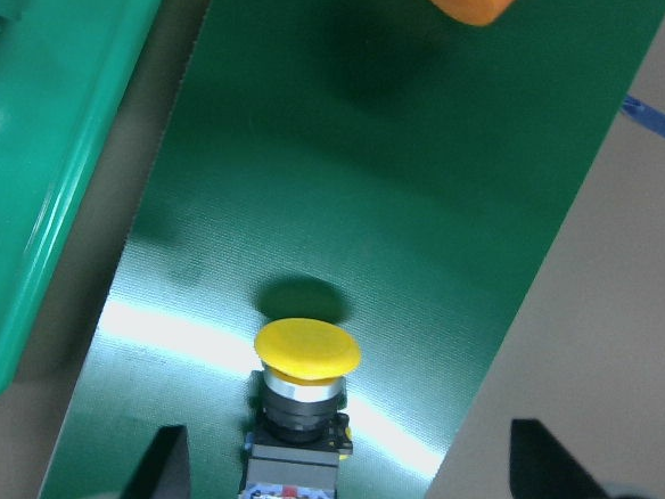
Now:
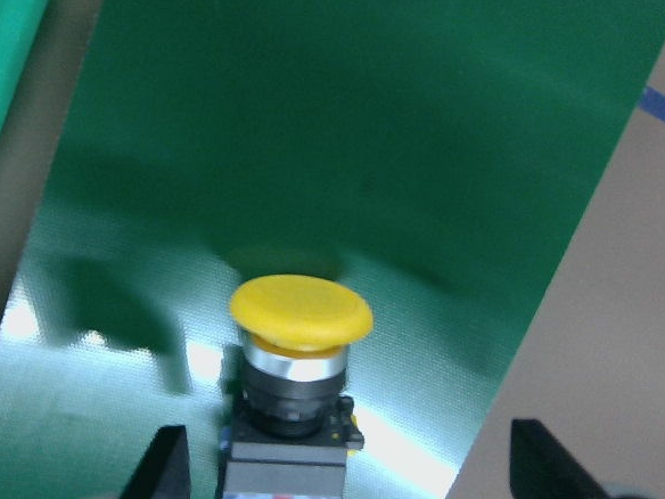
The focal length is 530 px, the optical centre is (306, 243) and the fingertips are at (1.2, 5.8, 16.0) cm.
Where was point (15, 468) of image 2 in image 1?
[93, 457]
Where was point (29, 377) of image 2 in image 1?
[106, 389]
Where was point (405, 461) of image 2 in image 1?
[400, 449]
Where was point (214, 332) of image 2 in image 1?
[244, 359]
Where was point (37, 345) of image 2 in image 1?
[113, 366]
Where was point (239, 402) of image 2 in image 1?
[260, 414]
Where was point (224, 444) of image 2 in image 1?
[248, 446]
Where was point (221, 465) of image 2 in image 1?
[245, 461]
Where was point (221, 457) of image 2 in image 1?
[245, 455]
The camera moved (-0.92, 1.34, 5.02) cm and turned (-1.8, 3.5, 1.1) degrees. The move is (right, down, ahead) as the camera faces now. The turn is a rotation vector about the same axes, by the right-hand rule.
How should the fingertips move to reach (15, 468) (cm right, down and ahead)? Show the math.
Same point in image 1: (93, 457)
Lens distortion: small
Without the rotation = (93, 457) rotated by (1.8, -3.5, -1.1) degrees = (61, 448)
Shift in x = 61 - 15 = 46 px
Pixels from centre = 61 - 306 = -245 px
Depth = (focal length · move right - pixels from centre · move ahead) / shift = (530 · (-0.92) - (-245) · 5.02) / 46 = (-487.6 - (-1229.9)) / 46 = 742.3 / 46 = 16.1 cm
Right of the camera = (x - centre x) · depth / focal length = (15 - 306) · 16.1 / 530 = -8.8 cm
Down from the camera = (y - centre y) · depth / focal length = (468 - 243) · 16.1 / 530 = 6.8 cm
Offset = (right, down, depth) - fingertips = (-8.8, 6.8, 16.1) - (1.2, 5.8, 16.0) = (-10.0, 1.0, 0.1) cm
Would the fingertips close on that exact spot? no
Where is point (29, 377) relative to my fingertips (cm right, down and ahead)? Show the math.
Same point in image 1: (106, 389)
Lens distortion: small
Without the rotation = (106, 389) rotated by (1.8, -3.5, -1.1) degrees = (73, 379)
Shift in x = 73 - 29 = 44 px
Pixels from centre = 73 - 306 = -233 px
Depth = (focal length · move right - pixels from centre · move ahead) / shift = (530 · (-0.92) - (-233) · 5.02) / 44 = (-487.6 - (-1169.66)) / 44 = 682.06 / 44 = 15.5 cm
Right of the camera = (x - centre x) · depth / focal length = (29 - 306) · 15.5 / 530 = -8.1 cm
Down from the camera = (y - centre y) · depth / focal length = (377 - 243) · 15.5 / 530 = 3.9 cm
Offset = (right, down, depth) - fingertips = (-8.1, 3.9, 15.5) - (1.2, 5.8, 16.0) = (-9.3, -1.9, -0.5) cm
Would the fingertips close on that exact spot? no
